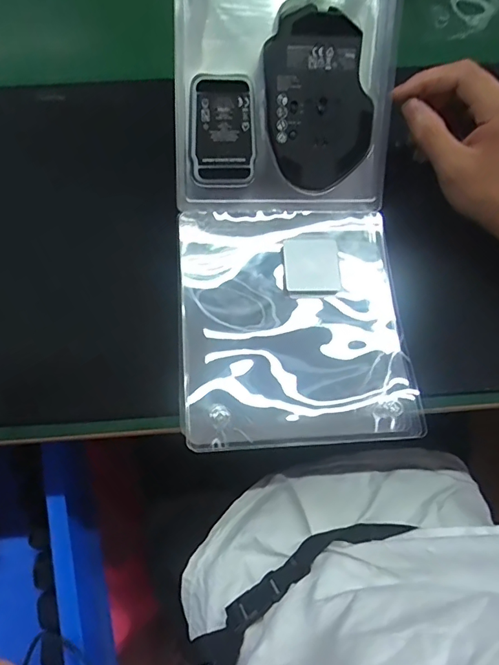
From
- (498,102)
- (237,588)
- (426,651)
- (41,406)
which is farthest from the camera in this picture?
(237,588)

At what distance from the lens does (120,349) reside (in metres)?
0.383

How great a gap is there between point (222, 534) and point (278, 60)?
1.384ft

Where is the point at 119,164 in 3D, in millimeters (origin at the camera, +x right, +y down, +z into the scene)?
(-108, -139, 381)

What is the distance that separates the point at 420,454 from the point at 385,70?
38.2cm

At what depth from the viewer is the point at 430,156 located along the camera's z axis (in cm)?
35.4

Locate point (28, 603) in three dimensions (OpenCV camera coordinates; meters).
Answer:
(-0.275, 0.336, 0.559)

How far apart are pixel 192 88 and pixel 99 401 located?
24.8 centimetres

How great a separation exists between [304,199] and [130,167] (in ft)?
0.479

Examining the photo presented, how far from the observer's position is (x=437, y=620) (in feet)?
0.911

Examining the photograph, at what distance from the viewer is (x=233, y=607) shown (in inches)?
16.70

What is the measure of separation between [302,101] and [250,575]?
0.413 metres

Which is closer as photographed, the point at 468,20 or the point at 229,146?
the point at 229,146

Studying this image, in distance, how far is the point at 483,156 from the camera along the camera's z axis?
0.346m

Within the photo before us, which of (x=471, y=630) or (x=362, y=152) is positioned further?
(x=362, y=152)

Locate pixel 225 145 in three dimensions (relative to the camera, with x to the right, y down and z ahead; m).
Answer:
(-0.018, -0.132, 0.329)

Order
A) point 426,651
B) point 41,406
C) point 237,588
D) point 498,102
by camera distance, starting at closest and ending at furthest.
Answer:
1. point 426,651
2. point 498,102
3. point 41,406
4. point 237,588

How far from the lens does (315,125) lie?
1.104 ft

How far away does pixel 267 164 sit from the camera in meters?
0.341

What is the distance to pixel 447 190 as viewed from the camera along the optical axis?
36.7 centimetres

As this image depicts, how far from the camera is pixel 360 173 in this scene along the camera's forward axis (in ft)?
1.171

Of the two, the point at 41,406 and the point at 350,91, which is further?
the point at 41,406

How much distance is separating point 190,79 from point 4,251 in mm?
201
